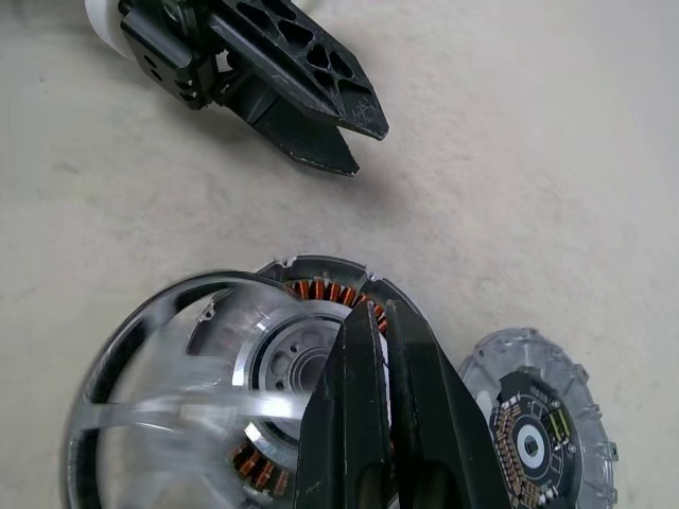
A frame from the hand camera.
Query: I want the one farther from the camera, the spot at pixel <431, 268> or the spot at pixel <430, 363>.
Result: spot at pixel <431, 268>
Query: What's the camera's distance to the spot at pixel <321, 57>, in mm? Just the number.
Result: 159
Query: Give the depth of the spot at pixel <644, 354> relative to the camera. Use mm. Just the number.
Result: 201
